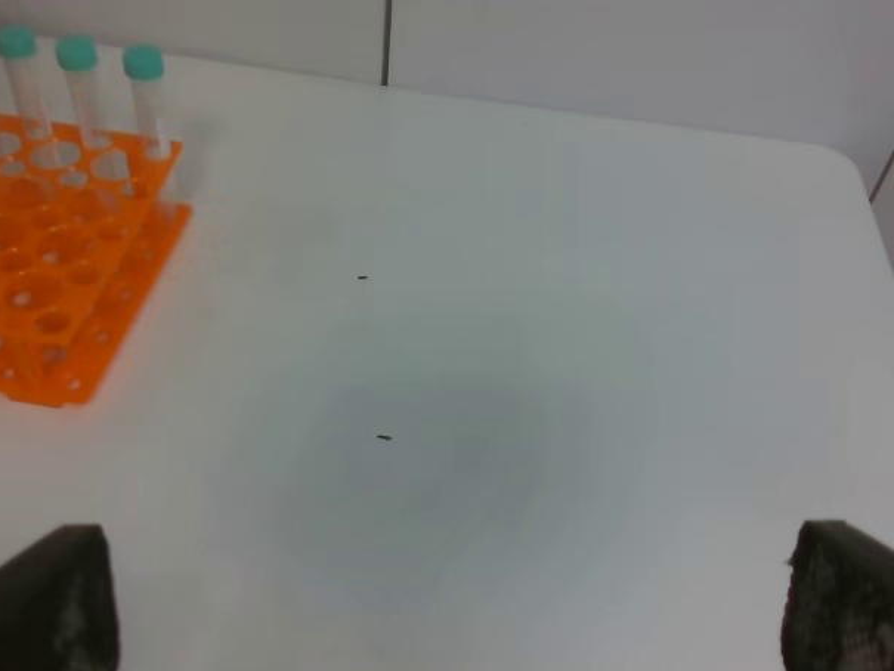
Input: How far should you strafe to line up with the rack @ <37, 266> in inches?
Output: 8 in left
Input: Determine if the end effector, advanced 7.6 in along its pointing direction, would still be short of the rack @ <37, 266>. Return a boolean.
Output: true
